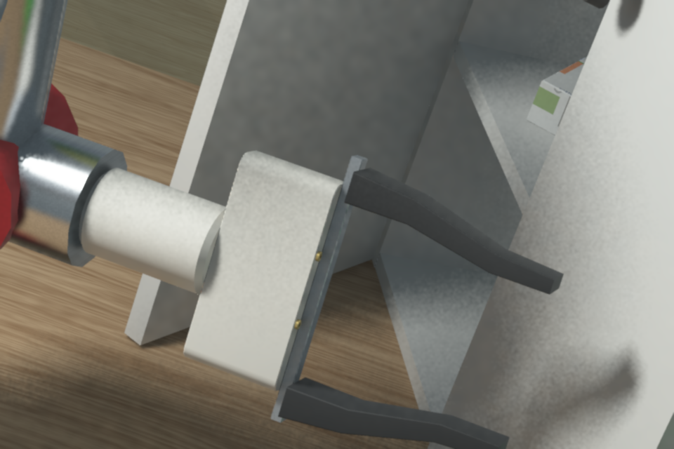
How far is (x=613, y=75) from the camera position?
1050mm

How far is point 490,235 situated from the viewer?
4.657 ft

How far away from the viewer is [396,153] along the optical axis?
1363 millimetres

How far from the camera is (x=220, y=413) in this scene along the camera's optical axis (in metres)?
1.212

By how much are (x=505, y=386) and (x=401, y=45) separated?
27.2 cm

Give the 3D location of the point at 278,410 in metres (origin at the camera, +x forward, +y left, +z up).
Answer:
(0.977, 0.028, -0.088)

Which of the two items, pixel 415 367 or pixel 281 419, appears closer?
pixel 281 419

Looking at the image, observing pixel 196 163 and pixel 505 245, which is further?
pixel 505 245

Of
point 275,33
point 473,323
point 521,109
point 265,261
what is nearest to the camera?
point 265,261

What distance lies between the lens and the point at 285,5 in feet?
3.815

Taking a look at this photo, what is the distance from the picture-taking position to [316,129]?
1.265 meters

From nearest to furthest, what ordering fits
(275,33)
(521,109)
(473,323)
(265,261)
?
1. (265,261)
2. (275,33)
3. (521,109)
4. (473,323)

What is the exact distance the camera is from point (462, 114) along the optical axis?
4.477 ft

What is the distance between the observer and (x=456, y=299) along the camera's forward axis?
1.391 metres

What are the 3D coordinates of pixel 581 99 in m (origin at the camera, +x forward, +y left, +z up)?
(1.084, -0.129, 0.066)

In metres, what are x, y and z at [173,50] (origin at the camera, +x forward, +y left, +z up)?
(3.744, 0.297, 0.316)

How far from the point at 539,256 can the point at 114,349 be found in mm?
283

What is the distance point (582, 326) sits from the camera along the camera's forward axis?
103.1 centimetres

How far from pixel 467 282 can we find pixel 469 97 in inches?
5.38

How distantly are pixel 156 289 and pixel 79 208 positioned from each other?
251 mm

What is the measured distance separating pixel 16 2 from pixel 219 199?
1.037 ft

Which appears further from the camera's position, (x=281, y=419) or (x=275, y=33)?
(x=275, y=33)

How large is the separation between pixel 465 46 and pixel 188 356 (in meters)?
0.421
